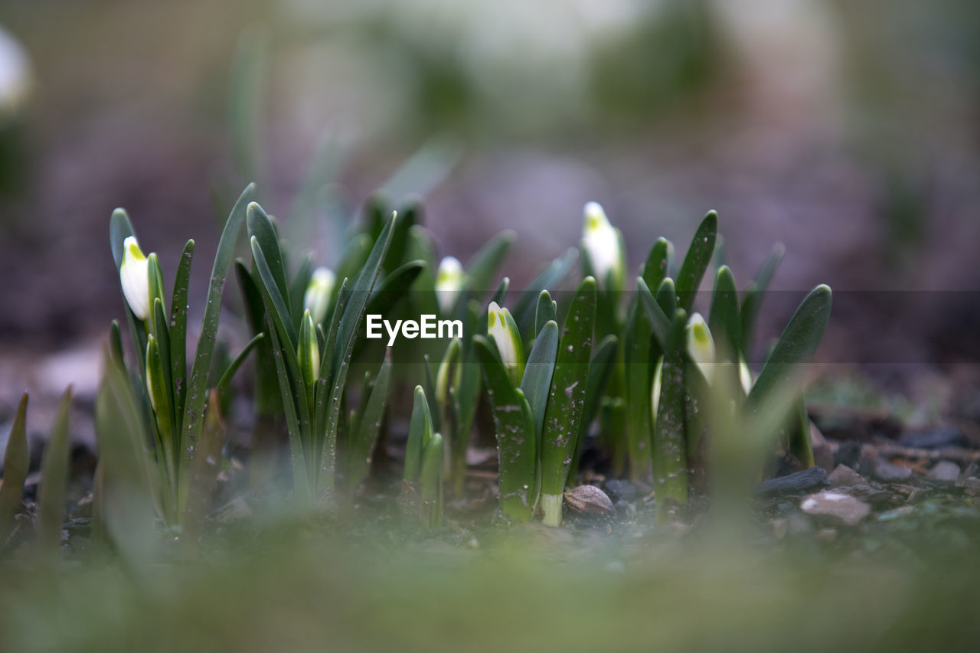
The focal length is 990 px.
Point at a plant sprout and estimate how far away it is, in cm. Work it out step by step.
Position in the image: (170, 353)
Edges: (170, 524), (187, 241)
Span in pixels = √((187 - 170)² + (524 - 241)²) = 284 px
Physical span ≈ 7.8 cm
Distance from the camera = focal length × physical span / span in pixels = 990 × 7.8 / 284 = 27.2 cm
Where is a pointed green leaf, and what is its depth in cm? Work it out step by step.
Position in the image: (349, 343)
Edges: (319, 486), (392, 213)
Span in pixels = √((392 - 319)² + (486 - 213)²) = 283 px
Physical span ≈ 7.7 cm
Distance from the camera = focal length × physical span / span in pixels = 990 × 7.7 / 283 = 26.9 cm
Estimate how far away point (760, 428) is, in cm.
26.6
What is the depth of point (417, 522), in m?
0.280
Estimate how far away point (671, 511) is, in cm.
27.9
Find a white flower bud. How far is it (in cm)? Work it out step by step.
Position in the image: (602, 247)
Edges: (591, 202), (613, 290)
Span in pixels = √((613 - 591)² + (290 - 202)²) = 91 px
Physical span ≈ 2.9 cm
Distance from the camera = focal length × physical span / span in pixels = 990 × 2.9 / 91 = 31.5 cm
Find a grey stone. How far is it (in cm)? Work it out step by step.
Position in the image: (836, 507)
Edges: (801, 502), (870, 513)
Span in pixels = √((870 - 801)² + (513 - 502)²) = 70 px
Physical span ≈ 1.9 cm
Distance from the camera = focal length × physical span / span in pixels = 990 × 1.9 / 70 = 26.9 cm
